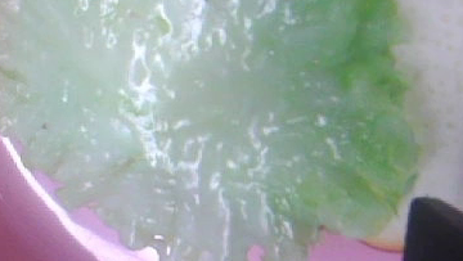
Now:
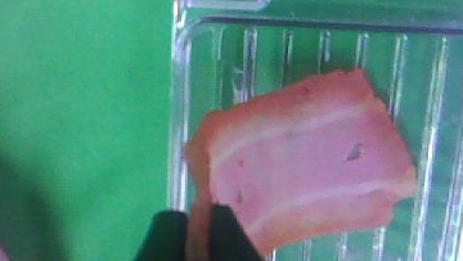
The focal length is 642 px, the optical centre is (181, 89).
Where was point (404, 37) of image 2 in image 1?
out of view
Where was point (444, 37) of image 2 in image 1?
out of view
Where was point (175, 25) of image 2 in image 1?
out of view
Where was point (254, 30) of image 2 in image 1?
out of view
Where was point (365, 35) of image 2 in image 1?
out of view
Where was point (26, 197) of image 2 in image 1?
out of view
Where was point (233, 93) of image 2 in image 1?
out of view
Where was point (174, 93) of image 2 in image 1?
out of view
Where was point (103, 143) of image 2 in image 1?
out of view
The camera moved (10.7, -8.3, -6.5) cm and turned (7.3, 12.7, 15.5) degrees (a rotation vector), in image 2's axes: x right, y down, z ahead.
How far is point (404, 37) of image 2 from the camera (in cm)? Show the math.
In image 1: out of view, so can't triangulate
Estimated depth ≈ 19.8 cm
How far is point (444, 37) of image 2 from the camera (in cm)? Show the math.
In image 1: out of view, so can't triangulate
Estimated depth ≈ 19.7 cm
